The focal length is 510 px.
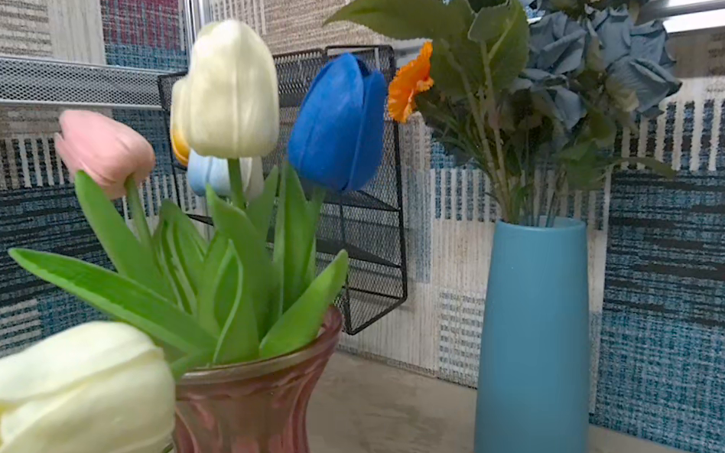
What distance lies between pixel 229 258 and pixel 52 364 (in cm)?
9.1

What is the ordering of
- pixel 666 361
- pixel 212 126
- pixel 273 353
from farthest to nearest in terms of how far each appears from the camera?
pixel 666 361, pixel 273 353, pixel 212 126

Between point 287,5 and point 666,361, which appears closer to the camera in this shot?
point 666,361

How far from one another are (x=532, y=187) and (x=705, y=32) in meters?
0.19

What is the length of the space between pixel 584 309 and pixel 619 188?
7.06 inches

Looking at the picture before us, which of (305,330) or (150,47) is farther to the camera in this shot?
(150,47)

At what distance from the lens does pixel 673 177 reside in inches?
20.30

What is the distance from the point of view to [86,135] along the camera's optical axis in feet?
0.75

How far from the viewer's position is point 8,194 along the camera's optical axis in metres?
0.68

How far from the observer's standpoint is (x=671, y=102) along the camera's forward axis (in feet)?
1.67

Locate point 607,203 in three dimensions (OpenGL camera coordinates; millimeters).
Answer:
(259, 22, -555)

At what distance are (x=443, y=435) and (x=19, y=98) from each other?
2.095 ft

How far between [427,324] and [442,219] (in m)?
0.14

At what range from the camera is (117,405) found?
0.347ft

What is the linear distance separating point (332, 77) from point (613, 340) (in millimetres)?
511

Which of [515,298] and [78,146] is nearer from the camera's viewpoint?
[78,146]

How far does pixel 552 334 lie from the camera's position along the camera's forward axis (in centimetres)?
41.3

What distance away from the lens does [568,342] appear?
0.41 m

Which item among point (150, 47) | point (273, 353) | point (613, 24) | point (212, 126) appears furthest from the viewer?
point (150, 47)

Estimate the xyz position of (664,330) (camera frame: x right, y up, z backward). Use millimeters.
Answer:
(312, -102, -536)

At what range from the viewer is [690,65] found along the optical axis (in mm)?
494

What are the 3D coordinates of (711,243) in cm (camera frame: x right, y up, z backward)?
(33.5, -1.7, -50.3)

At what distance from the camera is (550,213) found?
44.2 cm
